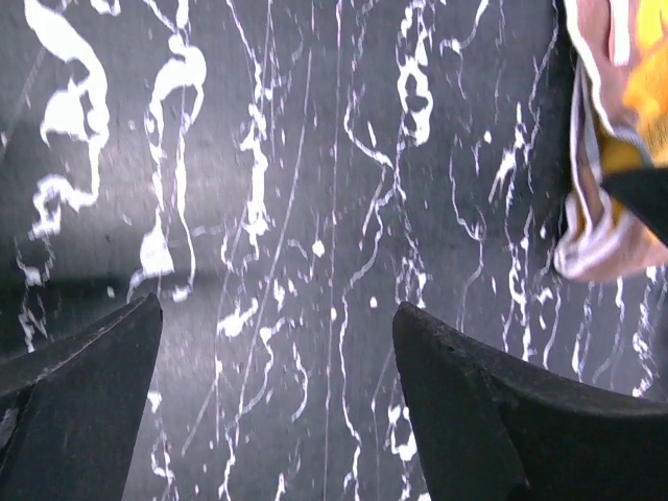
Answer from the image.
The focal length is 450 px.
What is the current distance between the fingertips and the towel located at (646, 42)?
A) 13 inches B) 7 inches C) 26 inches D) 52 inches
A)

